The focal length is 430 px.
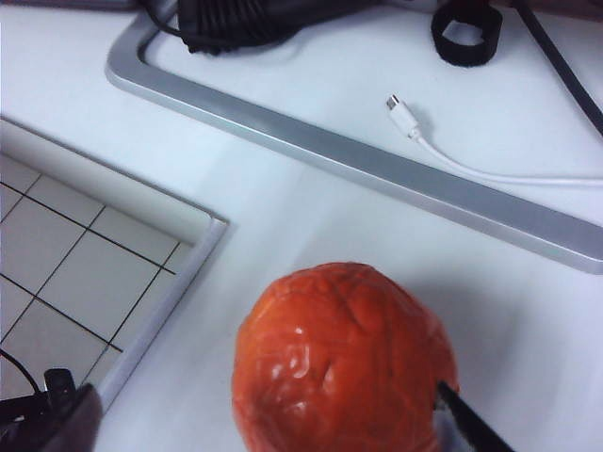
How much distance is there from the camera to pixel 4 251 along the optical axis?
9.33 inches

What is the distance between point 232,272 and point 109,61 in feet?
0.589

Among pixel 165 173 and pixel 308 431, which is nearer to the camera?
pixel 308 431

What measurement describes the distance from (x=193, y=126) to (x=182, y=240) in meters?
0.078

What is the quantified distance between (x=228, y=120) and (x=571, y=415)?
217 mm

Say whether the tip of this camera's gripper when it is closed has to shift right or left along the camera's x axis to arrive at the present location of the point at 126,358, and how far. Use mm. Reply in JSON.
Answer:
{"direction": "left", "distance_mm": 74}

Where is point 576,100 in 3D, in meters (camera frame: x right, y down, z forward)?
(0.143, -0.066, 0.228)

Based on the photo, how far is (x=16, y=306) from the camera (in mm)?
220

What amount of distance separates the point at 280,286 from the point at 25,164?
218mm

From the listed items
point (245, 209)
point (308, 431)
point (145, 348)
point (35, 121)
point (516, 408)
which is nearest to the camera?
point (308, 431)

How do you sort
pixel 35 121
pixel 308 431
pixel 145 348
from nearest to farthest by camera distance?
pixel 308 431
pixel 145 348
pixel 35 121

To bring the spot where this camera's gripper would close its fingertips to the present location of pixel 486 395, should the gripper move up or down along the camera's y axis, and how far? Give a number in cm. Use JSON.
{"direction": "down", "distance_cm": 3.2}

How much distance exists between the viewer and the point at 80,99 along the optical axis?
0.287 meters

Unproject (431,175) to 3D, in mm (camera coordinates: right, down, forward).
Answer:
(62, -24, 214)

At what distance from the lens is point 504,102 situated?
0.235m

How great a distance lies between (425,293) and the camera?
0.195m

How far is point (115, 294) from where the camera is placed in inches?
8.48

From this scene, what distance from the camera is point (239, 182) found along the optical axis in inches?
9.33

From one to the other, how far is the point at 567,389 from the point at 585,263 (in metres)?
0.054

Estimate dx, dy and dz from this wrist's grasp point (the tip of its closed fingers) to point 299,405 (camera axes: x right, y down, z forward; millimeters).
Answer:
(7, 8, 12)

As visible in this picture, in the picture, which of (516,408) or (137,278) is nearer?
(516,408)

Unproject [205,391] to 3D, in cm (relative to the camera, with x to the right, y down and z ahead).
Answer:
(-4.4, 7.3, 18.9)

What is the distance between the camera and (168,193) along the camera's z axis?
0.241m

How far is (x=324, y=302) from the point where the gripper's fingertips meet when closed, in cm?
3.3

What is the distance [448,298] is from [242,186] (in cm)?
12.0

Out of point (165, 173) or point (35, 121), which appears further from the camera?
point (35, 121)

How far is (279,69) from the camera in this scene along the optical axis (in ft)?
0.894
